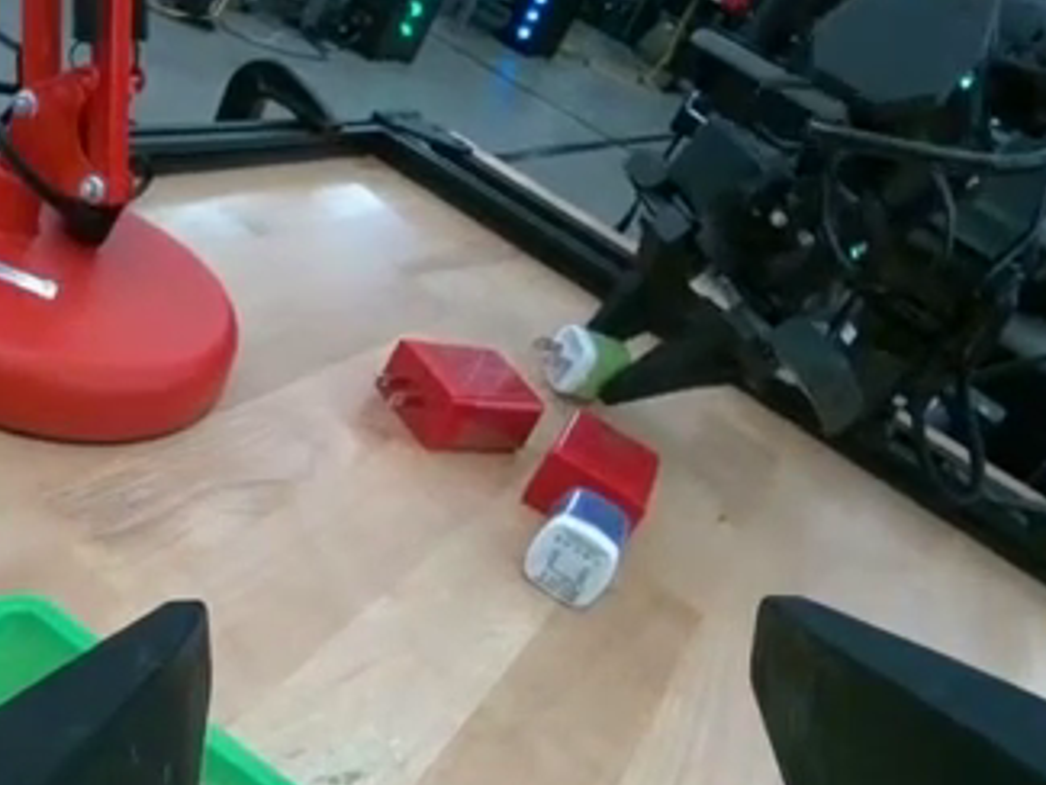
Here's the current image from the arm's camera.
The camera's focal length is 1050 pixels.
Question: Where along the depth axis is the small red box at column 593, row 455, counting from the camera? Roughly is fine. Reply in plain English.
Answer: Close to 426 millimeters.

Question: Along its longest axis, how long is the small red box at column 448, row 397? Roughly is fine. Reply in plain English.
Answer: I'd say 71 millimeters.

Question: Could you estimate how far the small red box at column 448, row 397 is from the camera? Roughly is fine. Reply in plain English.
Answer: Approximately 420 millimeters.

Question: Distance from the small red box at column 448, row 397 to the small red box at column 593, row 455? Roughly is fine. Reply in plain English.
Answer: Close to 64 millimeters.

